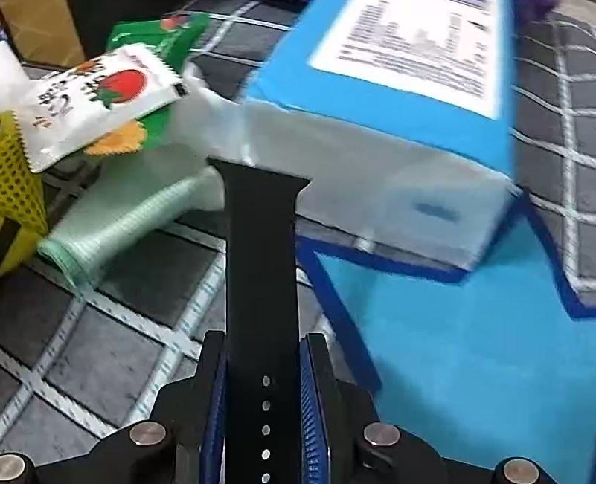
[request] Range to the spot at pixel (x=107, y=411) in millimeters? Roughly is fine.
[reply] 135
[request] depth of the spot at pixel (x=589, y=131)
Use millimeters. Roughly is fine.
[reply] 207
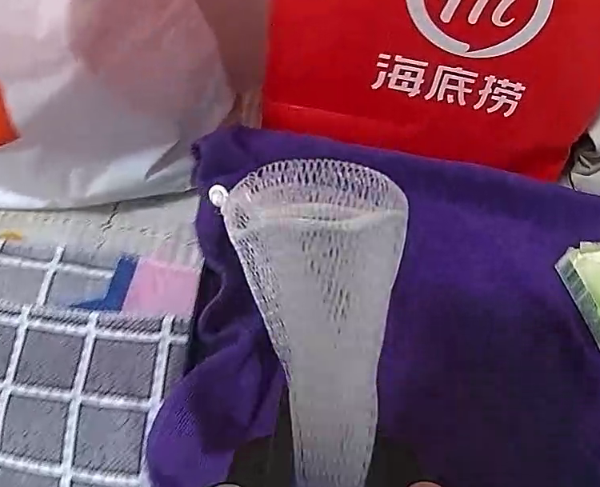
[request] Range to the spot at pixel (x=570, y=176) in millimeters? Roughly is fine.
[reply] 384
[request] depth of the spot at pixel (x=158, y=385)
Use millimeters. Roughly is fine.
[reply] 233
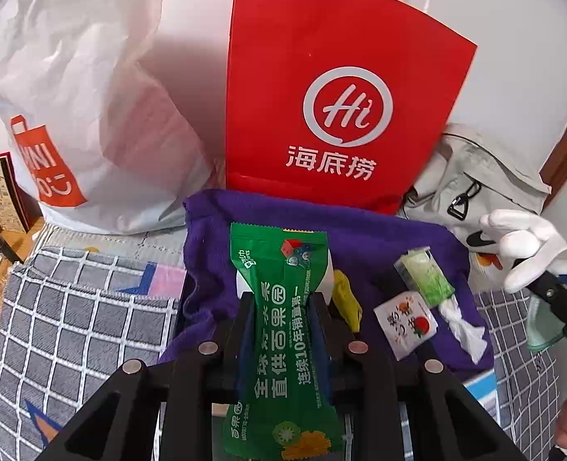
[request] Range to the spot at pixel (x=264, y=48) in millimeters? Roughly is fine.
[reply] 167
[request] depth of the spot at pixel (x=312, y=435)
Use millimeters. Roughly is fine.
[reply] 80
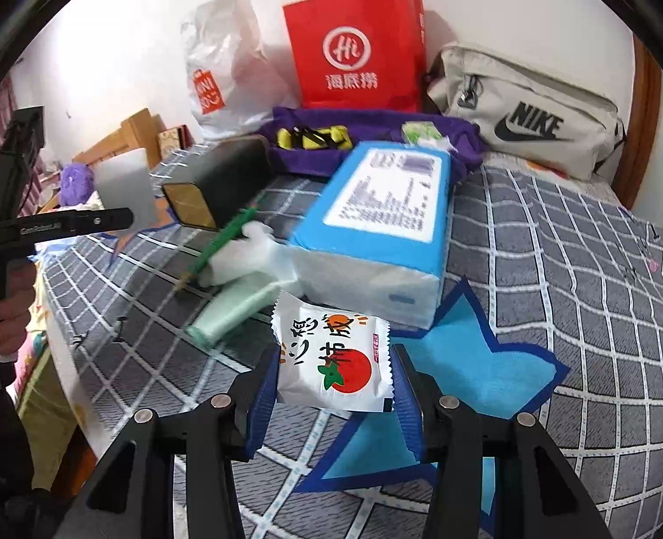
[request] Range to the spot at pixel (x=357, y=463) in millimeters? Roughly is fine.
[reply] 111
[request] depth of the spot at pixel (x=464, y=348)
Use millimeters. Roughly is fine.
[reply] 147
